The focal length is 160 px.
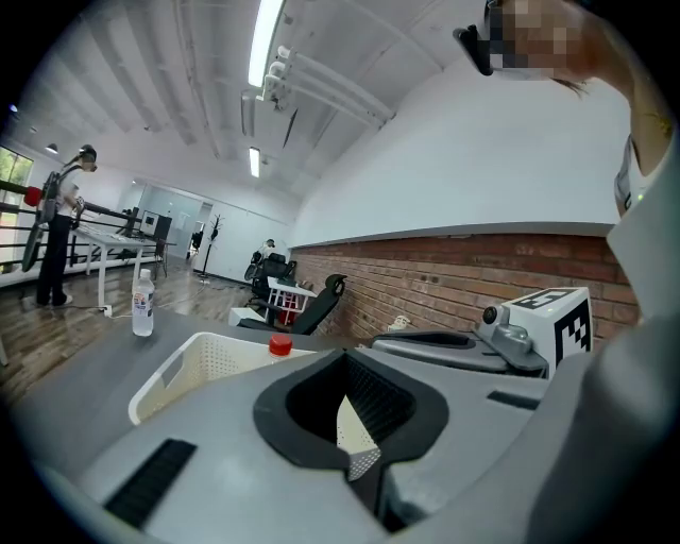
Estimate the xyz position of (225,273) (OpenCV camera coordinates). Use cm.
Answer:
(-331.5, 11.3, 408.2)

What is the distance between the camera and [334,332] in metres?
1.466

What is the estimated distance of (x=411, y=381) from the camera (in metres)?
0.059

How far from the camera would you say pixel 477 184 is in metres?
0.518

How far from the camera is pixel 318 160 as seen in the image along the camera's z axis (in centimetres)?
285.9

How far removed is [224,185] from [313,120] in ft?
11.389

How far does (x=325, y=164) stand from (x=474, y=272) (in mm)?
3280

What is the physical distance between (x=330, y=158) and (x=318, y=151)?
0.277 meters

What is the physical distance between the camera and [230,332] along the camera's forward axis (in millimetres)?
548

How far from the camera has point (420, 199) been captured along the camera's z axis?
800 millimetres

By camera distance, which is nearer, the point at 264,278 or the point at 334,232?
the point at 334,232

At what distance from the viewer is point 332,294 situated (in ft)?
3.987

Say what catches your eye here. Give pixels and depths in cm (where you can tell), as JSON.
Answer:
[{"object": "box wall", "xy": [196, 366]}, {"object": "red cap", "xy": [279, 345], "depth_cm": 20.2}]

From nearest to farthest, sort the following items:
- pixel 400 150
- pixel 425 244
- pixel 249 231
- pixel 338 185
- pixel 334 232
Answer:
pixel 425 244
pixel 400 150
pixel 334 232
pixel 338 185
pixel 249 231

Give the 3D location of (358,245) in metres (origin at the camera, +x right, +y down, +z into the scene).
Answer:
(0.169, -0.224, 1.495)

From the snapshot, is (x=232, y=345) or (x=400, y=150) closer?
(x=232, y=345)

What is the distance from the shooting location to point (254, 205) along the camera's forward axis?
4.237 m

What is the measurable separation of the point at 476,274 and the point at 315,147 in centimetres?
311.2
